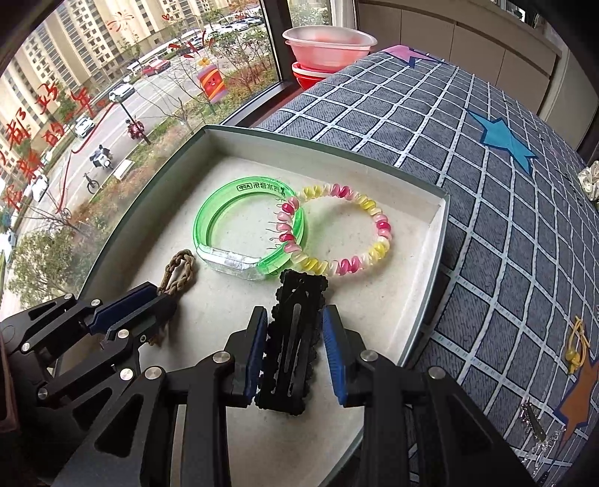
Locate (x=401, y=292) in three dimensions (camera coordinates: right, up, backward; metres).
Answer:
(0.065, -0.022, -0.127)

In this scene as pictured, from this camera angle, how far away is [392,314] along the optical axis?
0.402ft

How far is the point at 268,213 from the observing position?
160 mm

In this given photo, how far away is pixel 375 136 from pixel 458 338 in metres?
0.18

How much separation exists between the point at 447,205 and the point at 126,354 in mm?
196

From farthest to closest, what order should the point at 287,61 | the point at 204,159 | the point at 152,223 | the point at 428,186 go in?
the point at 287,61 > the point at 204,159 > the point at 152,223 > the point at 428,186

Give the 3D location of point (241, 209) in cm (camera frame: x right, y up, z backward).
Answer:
(-3.8, 3.4, -16.6)

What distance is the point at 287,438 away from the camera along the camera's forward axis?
0.333 ft

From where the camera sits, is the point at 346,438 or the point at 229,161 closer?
the point at 346,438

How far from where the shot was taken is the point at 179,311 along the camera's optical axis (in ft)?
0.46

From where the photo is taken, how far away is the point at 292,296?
0.411 feet

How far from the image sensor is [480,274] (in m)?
0.12

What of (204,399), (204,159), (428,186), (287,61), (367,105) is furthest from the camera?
(287,61)

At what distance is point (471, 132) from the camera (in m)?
0.18

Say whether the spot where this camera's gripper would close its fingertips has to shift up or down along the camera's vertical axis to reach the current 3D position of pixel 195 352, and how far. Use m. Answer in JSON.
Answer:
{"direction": "down", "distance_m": 0.024}

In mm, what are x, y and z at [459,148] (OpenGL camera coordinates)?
(169, 109, -171)

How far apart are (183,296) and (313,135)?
178mm

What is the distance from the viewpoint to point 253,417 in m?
0.11

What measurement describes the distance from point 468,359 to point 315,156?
0.17m

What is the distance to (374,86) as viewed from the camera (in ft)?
0.75

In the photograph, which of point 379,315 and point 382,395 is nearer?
point 382,395

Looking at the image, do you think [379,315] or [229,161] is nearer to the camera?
[379,315]

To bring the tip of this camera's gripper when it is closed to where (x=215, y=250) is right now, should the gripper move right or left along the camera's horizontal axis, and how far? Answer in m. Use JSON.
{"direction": "left", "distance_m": 0.049}

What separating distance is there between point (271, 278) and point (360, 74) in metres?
0.31

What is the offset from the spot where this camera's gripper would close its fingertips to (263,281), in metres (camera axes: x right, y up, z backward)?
(-0.019, 0.021, -0.012)

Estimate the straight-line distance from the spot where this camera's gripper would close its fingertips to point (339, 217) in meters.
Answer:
0.07

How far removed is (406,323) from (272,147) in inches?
5.91
